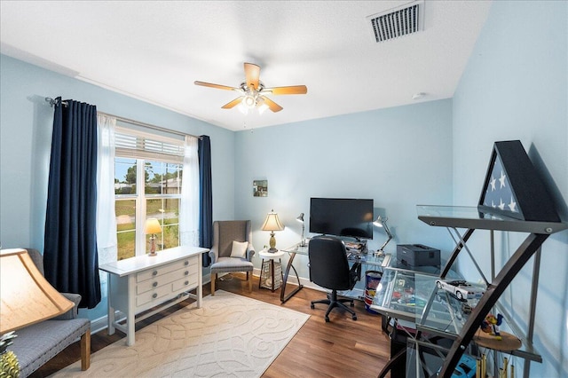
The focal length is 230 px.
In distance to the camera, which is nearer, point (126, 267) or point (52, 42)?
point (52, 42)

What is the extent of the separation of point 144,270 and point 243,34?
2.39 m

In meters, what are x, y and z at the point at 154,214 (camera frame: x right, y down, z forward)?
(-1.80, 0.35, 3.14)

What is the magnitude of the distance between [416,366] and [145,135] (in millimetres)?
3440

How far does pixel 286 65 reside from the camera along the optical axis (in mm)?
2021

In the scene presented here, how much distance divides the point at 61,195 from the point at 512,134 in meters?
3.42

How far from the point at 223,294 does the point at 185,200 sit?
1499 mm

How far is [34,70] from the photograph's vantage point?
208 cm

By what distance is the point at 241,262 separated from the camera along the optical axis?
3336 millimetres

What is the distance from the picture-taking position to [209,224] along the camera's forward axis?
3615 mm

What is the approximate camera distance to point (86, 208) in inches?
91.0

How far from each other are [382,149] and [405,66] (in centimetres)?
123

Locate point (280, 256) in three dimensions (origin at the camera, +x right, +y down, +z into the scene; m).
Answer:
(-0.06, 1.06, 3.52)

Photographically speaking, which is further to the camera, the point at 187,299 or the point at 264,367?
the point at 187,299

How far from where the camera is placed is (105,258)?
2465 mm

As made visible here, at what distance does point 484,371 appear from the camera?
0.84 meters

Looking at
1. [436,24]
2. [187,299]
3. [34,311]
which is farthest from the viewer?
[187,299]

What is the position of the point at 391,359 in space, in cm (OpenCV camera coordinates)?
(77, 123, 162)

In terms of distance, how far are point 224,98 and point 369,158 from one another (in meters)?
2.10

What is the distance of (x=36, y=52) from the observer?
6.22 feet

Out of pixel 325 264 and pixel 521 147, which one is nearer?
pixel 521 147

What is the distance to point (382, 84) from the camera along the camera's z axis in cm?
241

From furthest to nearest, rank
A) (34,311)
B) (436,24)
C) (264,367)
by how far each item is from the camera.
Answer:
(264,367) > (436,24) > (34,311)
